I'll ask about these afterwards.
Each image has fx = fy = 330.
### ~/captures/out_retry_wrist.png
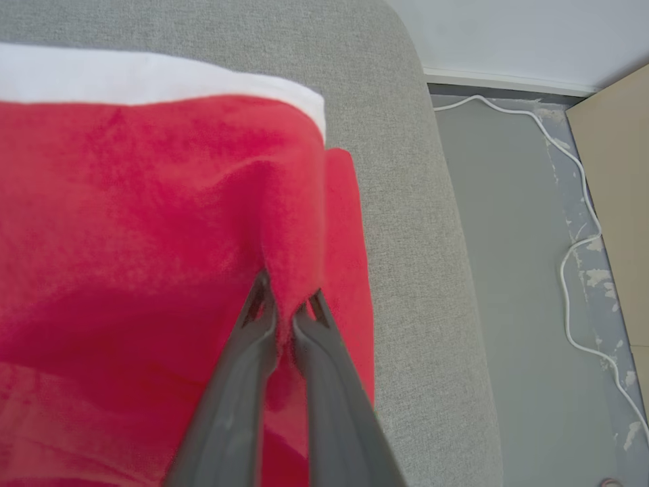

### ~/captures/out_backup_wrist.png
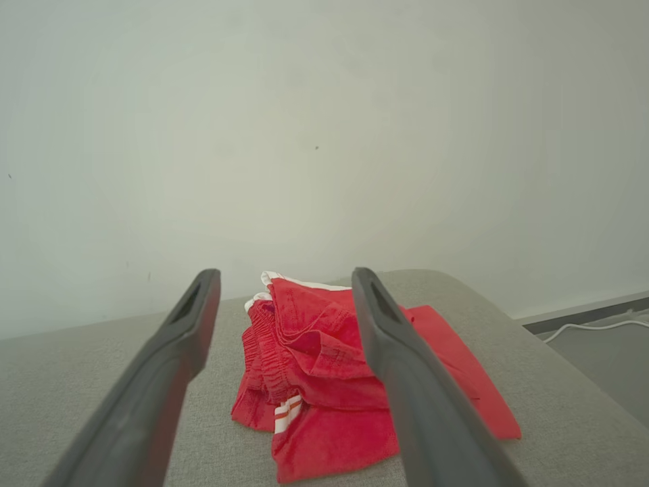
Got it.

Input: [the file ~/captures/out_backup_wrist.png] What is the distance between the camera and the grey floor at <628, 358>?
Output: 32.1 inches
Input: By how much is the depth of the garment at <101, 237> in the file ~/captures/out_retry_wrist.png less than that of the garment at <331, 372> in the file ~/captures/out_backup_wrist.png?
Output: 4.0 inches
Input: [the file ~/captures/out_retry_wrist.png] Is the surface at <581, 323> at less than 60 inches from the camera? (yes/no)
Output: yes
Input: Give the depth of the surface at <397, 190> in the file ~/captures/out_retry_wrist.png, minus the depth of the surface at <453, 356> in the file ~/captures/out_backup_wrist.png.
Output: -2.2 inches
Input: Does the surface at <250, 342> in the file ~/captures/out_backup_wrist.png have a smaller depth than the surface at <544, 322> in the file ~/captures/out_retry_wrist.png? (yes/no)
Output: yes
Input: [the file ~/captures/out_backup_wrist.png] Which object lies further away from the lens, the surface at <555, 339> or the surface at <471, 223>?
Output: the surface at <555, 339>
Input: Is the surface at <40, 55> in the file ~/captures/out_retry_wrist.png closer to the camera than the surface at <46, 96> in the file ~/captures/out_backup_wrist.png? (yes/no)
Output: yes
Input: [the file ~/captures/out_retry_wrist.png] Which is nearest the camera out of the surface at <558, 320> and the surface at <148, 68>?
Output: the surface at <148, 68>
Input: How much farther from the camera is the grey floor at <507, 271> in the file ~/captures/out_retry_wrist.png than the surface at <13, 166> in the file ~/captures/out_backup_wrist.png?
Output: 8.9 inches
